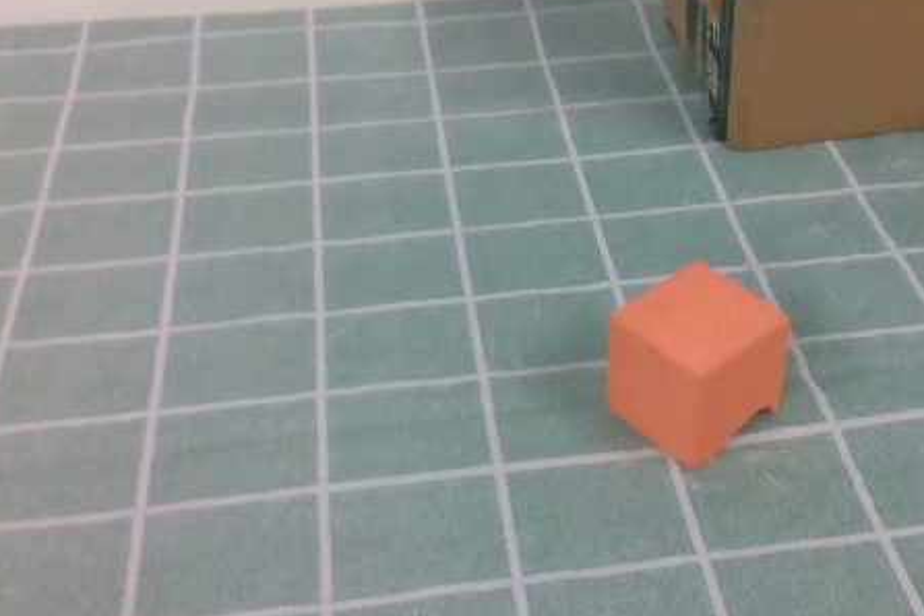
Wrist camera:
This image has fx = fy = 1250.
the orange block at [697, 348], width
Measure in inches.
Something like 2.0 in.
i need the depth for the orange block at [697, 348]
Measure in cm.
Approximately 33.1 cm.
